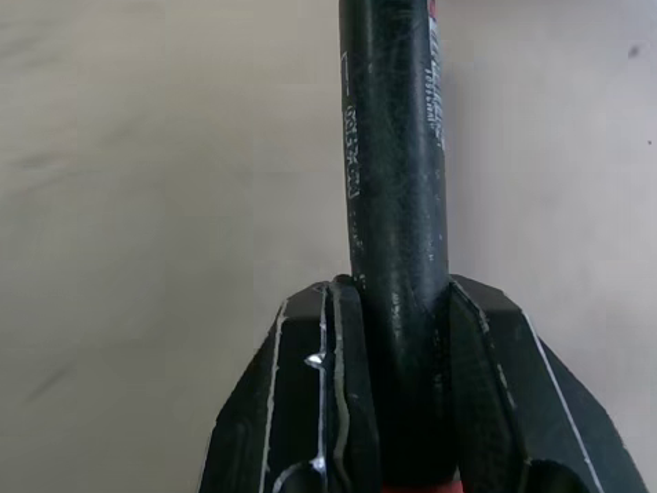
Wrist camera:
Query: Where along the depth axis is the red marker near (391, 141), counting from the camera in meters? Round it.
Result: roughly 0.09 metres
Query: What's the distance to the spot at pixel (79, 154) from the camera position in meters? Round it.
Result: roughly 0.13 metres
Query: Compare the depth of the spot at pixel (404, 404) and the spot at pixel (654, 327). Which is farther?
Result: the spot at pixel (654, 327)
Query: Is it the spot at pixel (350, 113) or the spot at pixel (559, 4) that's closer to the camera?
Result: the spot at pixel (350, 113)
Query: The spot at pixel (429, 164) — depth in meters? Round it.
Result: roughly 0.09 metres
